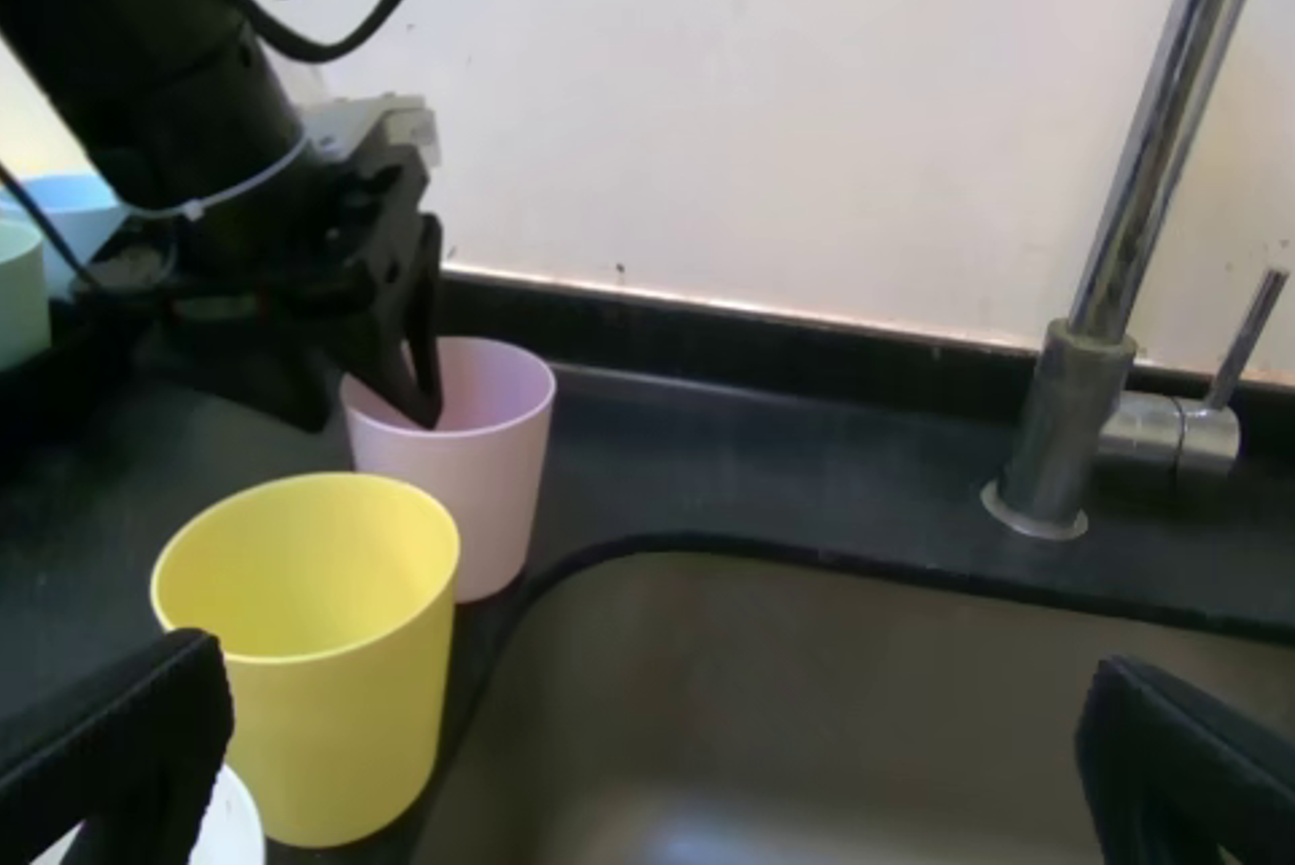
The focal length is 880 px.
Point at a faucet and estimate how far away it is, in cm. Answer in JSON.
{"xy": [1089, 421], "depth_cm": 37.7}
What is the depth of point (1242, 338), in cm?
37.1
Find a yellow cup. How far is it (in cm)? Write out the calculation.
Position in the image: (305, 569)
Endpoints: (265, 487), (414, 795)
Span in the image = √((414 − 265)² + (795 − 487)²) = 342 px
True span ≈ 9.8 cm
Distance = focal length × true span ÷ span in the image = 880 × 9.8 ÷ 342 = 25.2 cm
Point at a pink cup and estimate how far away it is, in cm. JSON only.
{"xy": [472, 459], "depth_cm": 29.9}
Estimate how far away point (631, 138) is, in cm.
45.8
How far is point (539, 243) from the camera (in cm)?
49.1
